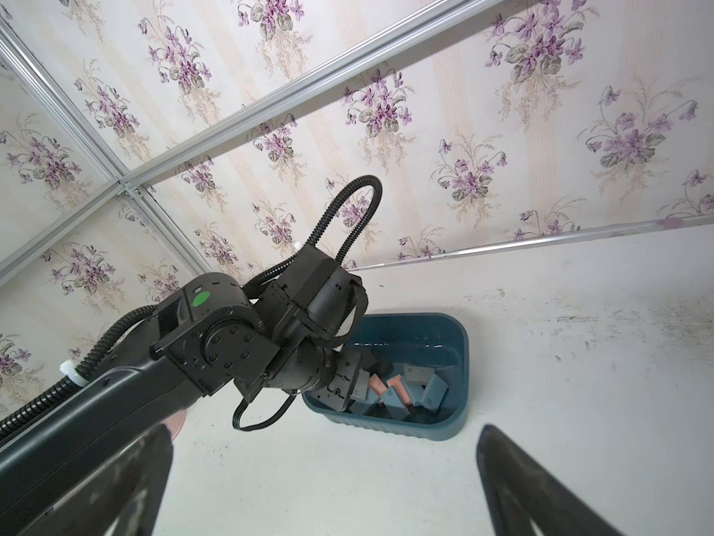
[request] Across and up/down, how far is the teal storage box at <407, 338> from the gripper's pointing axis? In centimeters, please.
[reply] right by 14.6, down by 23.8
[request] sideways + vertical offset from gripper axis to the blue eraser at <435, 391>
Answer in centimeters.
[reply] right by 16.2, down by 25.0
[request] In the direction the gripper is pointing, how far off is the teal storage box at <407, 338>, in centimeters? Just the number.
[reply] 34.5
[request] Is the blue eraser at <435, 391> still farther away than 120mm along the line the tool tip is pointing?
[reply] yes
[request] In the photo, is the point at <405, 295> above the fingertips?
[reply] yes
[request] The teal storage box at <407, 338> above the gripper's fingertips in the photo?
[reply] yes
